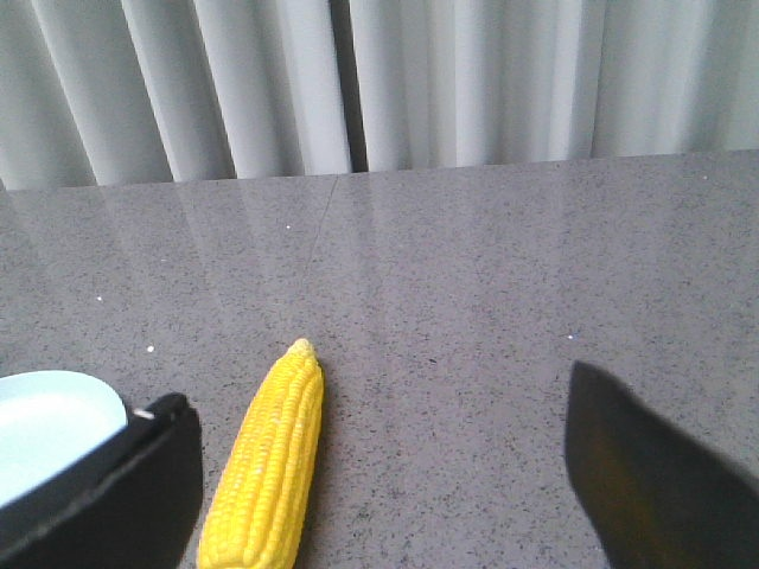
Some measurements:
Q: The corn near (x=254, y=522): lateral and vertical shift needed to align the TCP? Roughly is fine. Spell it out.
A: left by six centimetres and down by fourteen centimetres
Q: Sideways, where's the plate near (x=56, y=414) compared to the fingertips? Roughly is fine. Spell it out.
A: left by twenty-three centimetres
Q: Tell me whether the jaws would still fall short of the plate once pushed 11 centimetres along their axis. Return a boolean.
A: true
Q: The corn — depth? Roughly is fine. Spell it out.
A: twenty-nine centimetres
